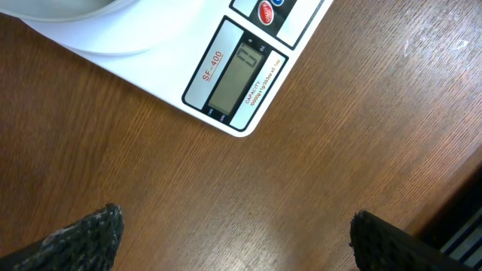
Q1. am I lined up on the display seen at 245,62 to within 0.9 in
Write 1 for yes and 0 for no.
A1. 0

Q2. Would the hand remain short of the display seen at 245,62 following a 3 in forward move along its axis? Write 1 for yes and 0 for no.
A2. 1

